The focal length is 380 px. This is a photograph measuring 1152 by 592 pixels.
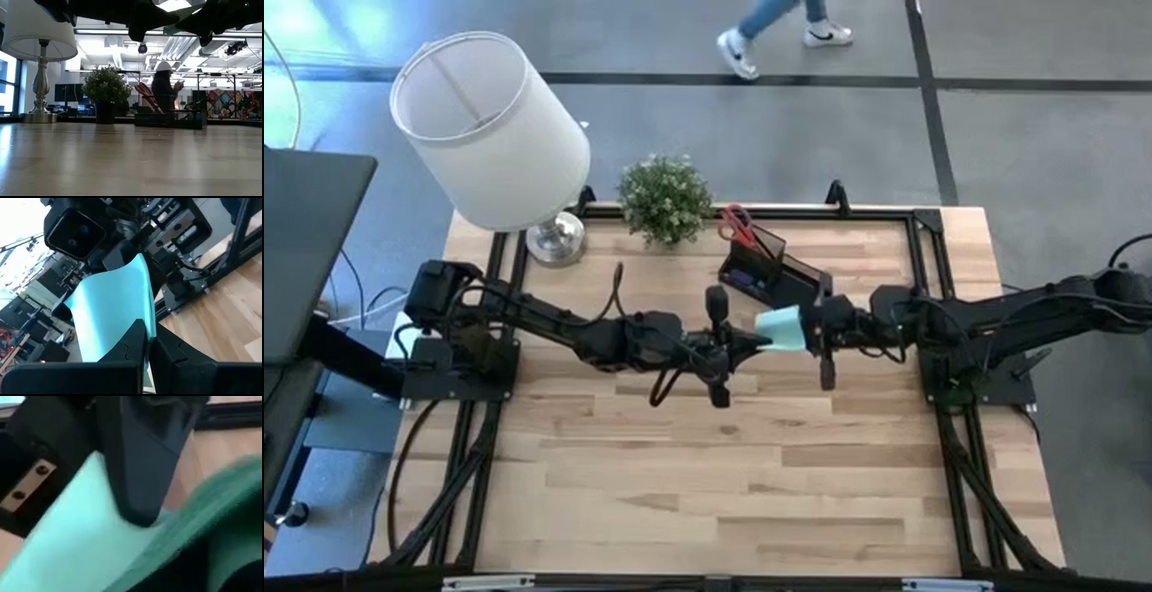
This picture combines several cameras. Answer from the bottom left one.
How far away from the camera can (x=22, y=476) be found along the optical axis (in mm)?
193

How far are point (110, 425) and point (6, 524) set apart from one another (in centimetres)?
10.1

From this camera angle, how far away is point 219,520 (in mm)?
95

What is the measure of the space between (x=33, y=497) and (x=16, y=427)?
0.139ft

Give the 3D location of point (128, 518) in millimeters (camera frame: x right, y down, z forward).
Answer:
(0, 7, 116)

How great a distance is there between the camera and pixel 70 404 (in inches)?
6.19

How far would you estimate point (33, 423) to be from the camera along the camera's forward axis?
0.163 meters

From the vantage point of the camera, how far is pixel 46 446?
16.4cm

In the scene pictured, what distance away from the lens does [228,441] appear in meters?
0.598

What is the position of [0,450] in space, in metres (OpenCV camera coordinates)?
(-0.063, -0.022, 0.189)

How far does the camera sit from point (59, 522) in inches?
4.37

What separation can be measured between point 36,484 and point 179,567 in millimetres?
136

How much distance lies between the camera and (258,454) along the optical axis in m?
0.535

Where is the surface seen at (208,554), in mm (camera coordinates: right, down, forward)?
(17, 13, 83)

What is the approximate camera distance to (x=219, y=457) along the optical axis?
0.561m

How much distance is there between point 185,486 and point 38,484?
34.0cm
